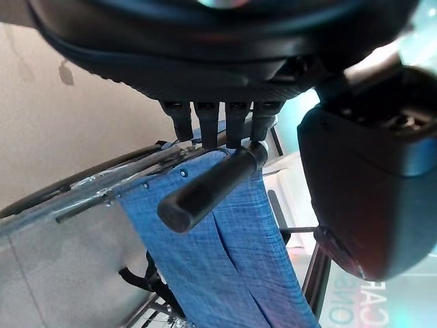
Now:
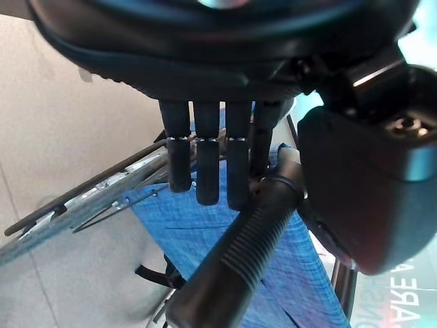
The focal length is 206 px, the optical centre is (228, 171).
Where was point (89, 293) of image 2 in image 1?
[75, 293]
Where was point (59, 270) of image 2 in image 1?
[45, 272]
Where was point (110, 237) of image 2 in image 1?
[95, 238]
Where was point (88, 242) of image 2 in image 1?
[73, 243]
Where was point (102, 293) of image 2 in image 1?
[89, 292]
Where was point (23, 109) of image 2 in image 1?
[5, 113]
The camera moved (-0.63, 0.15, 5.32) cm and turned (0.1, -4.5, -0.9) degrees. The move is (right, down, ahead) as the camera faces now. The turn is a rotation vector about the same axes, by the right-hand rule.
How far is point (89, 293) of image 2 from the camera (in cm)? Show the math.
In image 1: (75, 293)
Lens distortion: small
Corrected for the turn = (75, 293) rotated by (-0.1, 4.5, 0.9) degrees = (97, 285)
Parallax in x = 97 - 89 = 8 px, too small to triangulate
Depth ~ 69.6 cm
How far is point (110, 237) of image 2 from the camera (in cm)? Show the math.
In image 1: (95, 238)
Lens distortion: small
Corrected for the turn = (95, 238) rotated by (-0.1, 4.5, 0.9) degrees = (116, 233)
Parallax in x = 116 - 110 = 6 px, too small to triangulate
Depth ~ 79.5 cm
